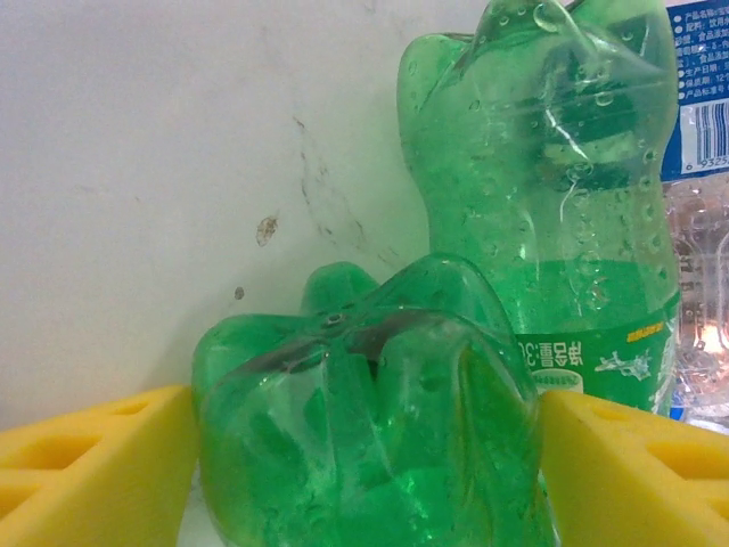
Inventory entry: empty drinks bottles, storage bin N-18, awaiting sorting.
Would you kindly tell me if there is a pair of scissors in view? No, there are no scissors in view.
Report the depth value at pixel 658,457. 7.1 cm
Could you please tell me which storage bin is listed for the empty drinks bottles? The listed storage bin is N-18.
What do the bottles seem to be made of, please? See-through plastic
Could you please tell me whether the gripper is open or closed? The gripper is open, with its fingers apart on either side of a bottle.
